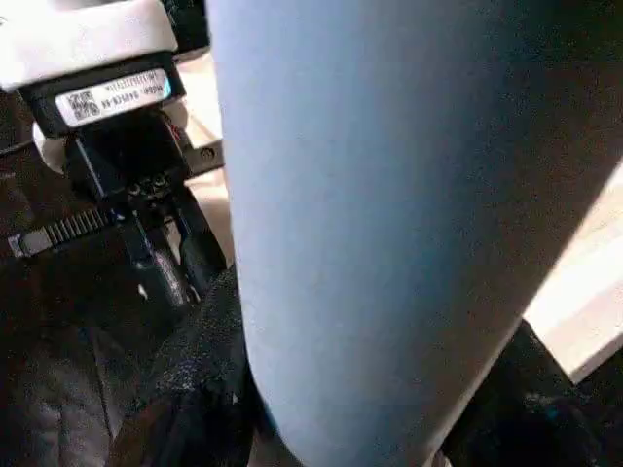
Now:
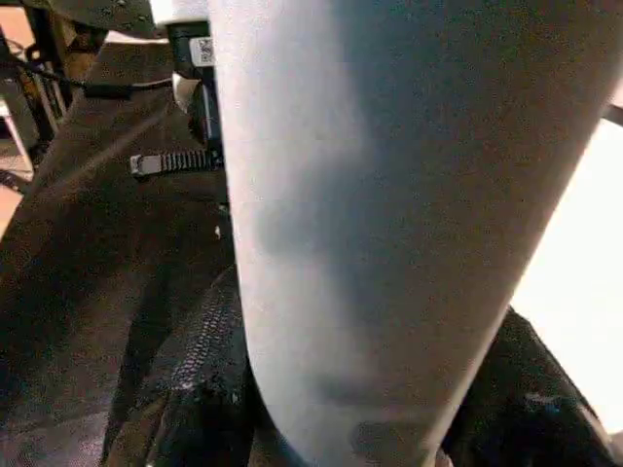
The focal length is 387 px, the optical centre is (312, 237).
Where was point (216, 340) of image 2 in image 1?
on the gripper
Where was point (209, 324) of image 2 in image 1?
on the gripper
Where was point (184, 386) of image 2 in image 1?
on the gripper
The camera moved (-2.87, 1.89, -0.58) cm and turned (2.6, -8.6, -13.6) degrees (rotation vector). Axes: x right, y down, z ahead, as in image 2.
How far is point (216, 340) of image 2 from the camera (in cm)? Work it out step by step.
Match in image 1: it moves with the camera, so can't triangulate
Estimated depth ≈ 7.4 cm
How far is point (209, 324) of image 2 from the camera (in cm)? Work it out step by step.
Match in image 1: it moves with the camera, so can't triangulate
Estimated depth ≈ 7.7 cm
